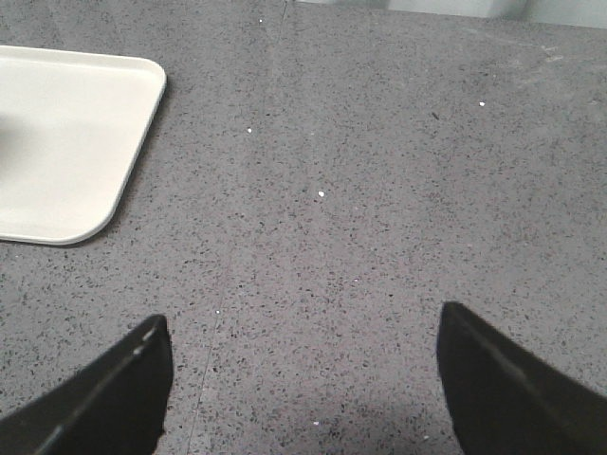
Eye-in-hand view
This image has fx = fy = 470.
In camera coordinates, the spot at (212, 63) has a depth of 0.488 metres.
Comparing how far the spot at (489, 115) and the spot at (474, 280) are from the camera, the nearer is the spot at (474, 280).
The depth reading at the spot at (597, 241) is 0.371 metres.
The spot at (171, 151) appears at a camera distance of 0.409 metres.
